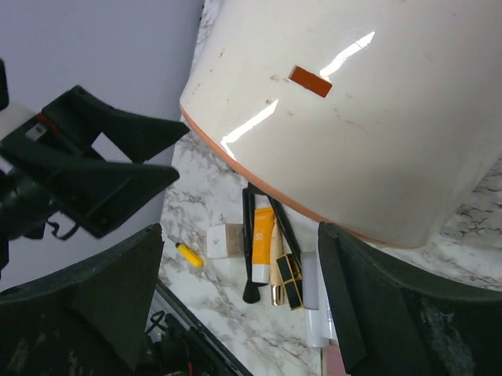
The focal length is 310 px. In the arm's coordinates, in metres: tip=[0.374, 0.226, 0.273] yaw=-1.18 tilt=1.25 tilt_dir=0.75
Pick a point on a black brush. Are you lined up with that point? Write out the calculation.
Black brush: pixel (252, 294)
Spot straight below the gripper: (432, 243)
Error right in the image ≈ -0.272 m
Error up in the image ≈ -0.066 m
Image right, in the arm's axes = (cos(yaw), sin(yaw)) = (cos(-1.18), sin(-1.18)) = (0.381, -0.925)
Image up, in the arm's axes = (-sin(yaw), cos(yaw)) = (0.925, 0.381)
Move = error right × image right + error up × image up = -0.272 × (0.381, -0.925) + (-0.066) × (0.925, 0.381) = (-0.165, 0.226) m
Target = tip + move = (0.374, 0.226) + (-0.165, 0.226) = (0.209, 0.452) m
Length of the move = √((-0.165)² + 0.226²) = 0.280 m
Lined up (within 0.02 m)? 0.280 ≥ 0.02, so no
